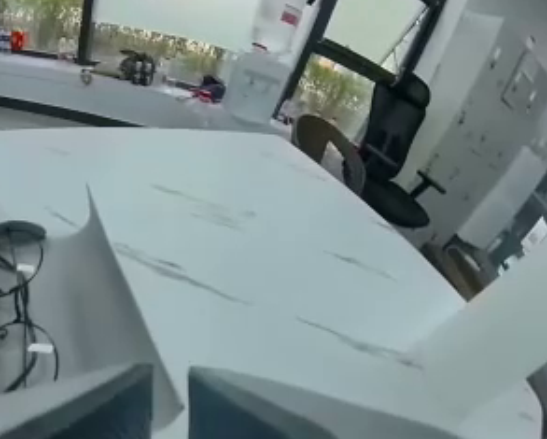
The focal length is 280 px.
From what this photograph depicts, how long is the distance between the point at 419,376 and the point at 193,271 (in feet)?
0.786

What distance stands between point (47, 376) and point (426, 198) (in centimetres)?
266.3

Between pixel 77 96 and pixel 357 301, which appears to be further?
pixel 77 96

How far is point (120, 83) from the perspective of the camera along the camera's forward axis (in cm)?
169.6

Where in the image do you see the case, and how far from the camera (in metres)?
(105, 288), 0.161 metres

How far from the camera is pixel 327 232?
38.0 cm

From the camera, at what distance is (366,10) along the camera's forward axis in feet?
6.903

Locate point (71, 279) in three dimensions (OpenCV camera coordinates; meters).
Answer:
(-0.132, 0.041, 0.151)

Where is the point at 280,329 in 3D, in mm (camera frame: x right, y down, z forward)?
(9, 87, 221)

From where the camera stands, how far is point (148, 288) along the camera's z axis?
0.187 m

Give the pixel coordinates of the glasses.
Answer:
[21,297]

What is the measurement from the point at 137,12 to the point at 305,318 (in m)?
2.404

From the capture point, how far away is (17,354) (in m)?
0.098

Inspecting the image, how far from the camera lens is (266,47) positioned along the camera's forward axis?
1641 millimetres

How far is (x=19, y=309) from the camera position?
0.115 meters

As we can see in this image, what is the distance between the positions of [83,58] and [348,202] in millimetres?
2304

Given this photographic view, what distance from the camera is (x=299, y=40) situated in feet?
6.808

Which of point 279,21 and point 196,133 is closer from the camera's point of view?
point 196,133

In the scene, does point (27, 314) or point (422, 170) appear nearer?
point (27, 314)
